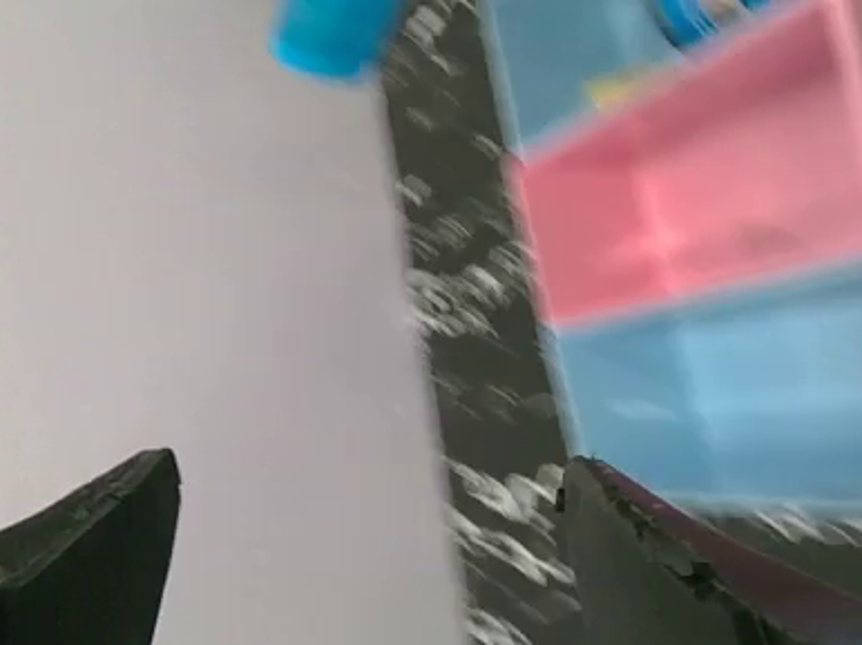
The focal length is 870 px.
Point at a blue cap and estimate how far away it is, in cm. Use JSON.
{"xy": [340, 12], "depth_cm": 19.8}
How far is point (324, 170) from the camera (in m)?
0.621
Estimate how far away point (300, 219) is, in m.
0.612
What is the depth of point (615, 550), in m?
0.118
